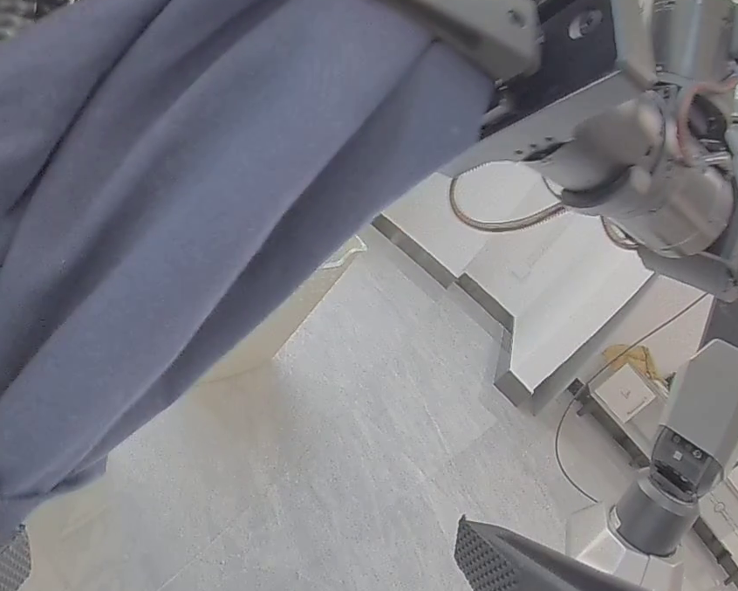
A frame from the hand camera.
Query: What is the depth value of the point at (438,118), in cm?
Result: Estimated at 14.6 centimeters.
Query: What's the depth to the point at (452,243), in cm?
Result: Close to 257.5 centimeters.
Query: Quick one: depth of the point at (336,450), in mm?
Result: About 958 millimeters from the camera.
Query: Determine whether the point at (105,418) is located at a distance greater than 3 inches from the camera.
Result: yes
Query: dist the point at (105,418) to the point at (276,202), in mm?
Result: Estimated: 85 millimeters.
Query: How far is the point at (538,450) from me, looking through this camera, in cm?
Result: About 174.4 centimeters from the camera.
